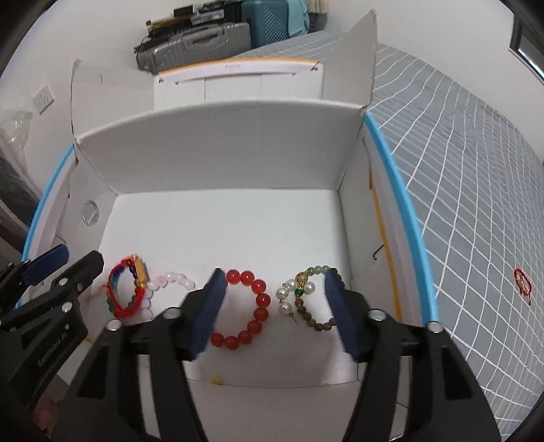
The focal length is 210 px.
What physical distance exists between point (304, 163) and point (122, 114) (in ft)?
1.007

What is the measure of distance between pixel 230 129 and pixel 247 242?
4.57 inches

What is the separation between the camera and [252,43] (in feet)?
2.173

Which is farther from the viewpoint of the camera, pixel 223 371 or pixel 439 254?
pixel 439 254

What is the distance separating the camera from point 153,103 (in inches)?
13.00

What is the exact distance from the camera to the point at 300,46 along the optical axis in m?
0.635

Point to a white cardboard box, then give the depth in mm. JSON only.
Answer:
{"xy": [221, 163], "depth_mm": 216}

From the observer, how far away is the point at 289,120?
171 millimetres

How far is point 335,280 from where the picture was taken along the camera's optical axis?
0.343ft

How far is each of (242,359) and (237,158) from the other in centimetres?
20.1

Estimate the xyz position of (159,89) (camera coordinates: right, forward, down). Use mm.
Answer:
(-245, 320, -274)

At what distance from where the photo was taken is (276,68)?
0.317 metres

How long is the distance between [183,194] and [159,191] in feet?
0.133

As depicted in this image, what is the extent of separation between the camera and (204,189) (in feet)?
0.833

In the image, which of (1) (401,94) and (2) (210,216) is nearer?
(2) (210,216)

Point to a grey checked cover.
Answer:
[458, 169]

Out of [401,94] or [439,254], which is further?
[401,94]

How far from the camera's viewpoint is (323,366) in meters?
0.159

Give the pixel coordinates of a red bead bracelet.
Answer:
(251, 306)

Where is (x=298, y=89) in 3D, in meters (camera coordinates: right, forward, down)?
(0.038, 0.335, -0.247)
